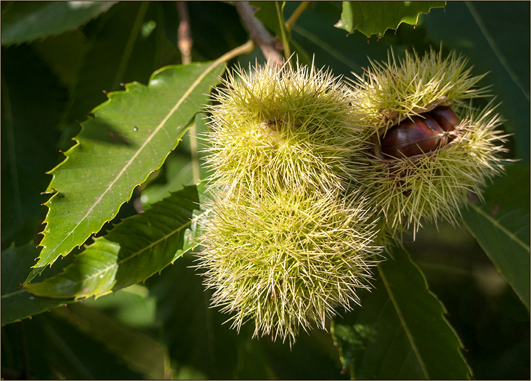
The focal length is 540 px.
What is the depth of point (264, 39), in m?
0.236
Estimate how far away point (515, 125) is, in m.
0.244
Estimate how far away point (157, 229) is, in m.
0.226
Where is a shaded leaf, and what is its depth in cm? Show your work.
Pixel: (120, 152)
Endpoints: (29, 279), (214, 61)
Span in pixels = sqrt((214 - 29)^2 + (279 - 61)^2) = 286 px
Real span ≈ 11.5 cm
Depth = focal length * real span / span in pixels = 540 * 11.5 / 286 = 21.7 cm
